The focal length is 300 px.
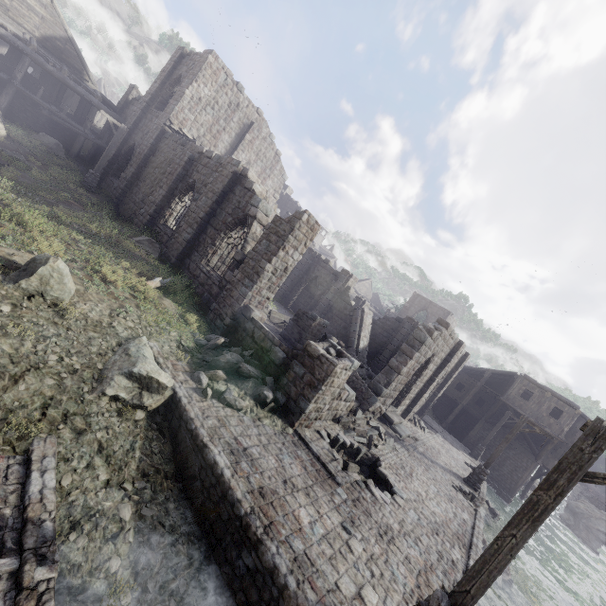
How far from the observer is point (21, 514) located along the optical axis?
3.89 meters

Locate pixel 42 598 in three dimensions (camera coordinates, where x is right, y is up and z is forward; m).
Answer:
(-2.84, -3.22, 3.29)

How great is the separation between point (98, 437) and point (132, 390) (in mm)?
1069

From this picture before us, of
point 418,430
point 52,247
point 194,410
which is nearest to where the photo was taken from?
point 194,410

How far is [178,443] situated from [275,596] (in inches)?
129

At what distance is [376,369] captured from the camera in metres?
27.2

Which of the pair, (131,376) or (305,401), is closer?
(131,376)

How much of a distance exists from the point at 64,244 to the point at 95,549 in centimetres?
786

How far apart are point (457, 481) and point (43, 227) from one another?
2074 cm

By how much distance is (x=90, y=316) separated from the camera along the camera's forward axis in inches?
287

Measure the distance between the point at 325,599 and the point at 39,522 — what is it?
4.32m

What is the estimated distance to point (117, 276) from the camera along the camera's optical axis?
30.6ft

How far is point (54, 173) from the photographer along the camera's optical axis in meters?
17.8

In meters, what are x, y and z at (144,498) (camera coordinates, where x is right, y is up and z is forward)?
(-2.85, -3.51, 5.44)

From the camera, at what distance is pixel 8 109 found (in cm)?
2145

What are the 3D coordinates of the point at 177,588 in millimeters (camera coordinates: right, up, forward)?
(-1991, -4531, 4809)

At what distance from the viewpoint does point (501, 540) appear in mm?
4516

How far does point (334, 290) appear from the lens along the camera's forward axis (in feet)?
86.1

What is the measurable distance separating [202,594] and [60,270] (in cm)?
676

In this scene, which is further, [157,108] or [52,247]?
[157,108]

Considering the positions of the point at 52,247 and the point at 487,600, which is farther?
the point at 487,600

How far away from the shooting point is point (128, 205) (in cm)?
2003

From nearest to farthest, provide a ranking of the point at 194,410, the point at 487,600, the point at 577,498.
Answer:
1. the point at 194,410
2. the point at 487,600
3. the point at 577,498
